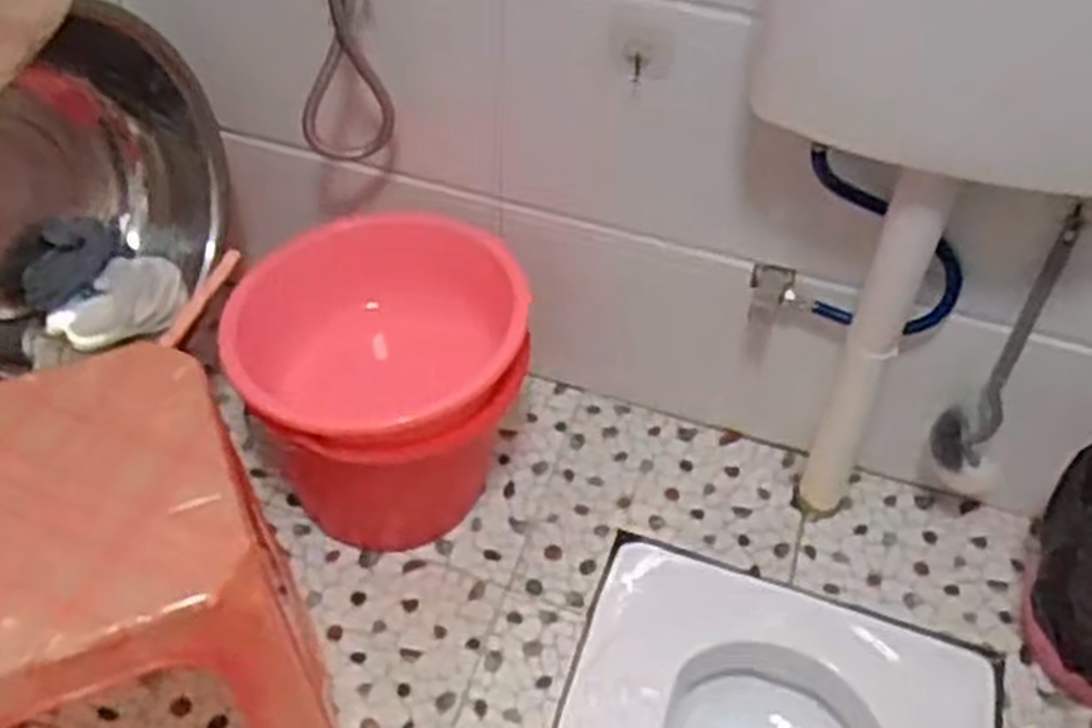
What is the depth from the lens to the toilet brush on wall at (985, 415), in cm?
109.3
